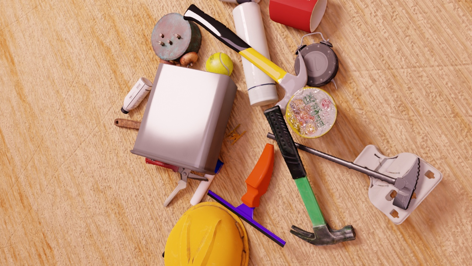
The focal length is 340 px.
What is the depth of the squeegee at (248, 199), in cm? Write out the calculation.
Edge pixels: (270, 144), (271, 240)
Physical span across the line of sight ~ 22.2 cm
Span in pixels = sqrt((271 - 270)**2 + (240 - 144)**2) = 96 px
Distance from the camera = focal length * physical span / span in pixels = 340 * 22.2 / 96 = 78.6 cm
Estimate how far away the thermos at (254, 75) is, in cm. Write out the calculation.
Edge pixels: (244, 2), (265, 105)
Physical span across the line of sight ~ 24.0 cm
Span in pixels = sqrt((265 - 244)**2 + (105 - 2)**2) = 105 px
Distance from the camera = focal length * physical span / span in pixels = 340 * 24.0 / 105 = 77.7 cm
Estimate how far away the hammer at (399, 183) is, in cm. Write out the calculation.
Edge pixels: (296, 147), (419, 162)
Physical span across the line of sight ~ 25.6 cm
Span in pixels = sqrt((419 - 296)**2 + (162 - 147)**2) = 124 px
Distance from the camera = focal length * physical span / span in pixels = 340 * 25.6 / 124 = 70.2 cm
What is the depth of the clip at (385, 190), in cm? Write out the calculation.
Edge pixels: (362, 150), (422, 201)
Physical span across the line of sight ~ 15.5 cm
Span in pixels = sqrt((422 - 362)**2 + (201 - 150)**2) = 79 px
Distance from the camera = focal length * physical span / span in pixels = 340 * 15.5 / 79 = 66.7 cm
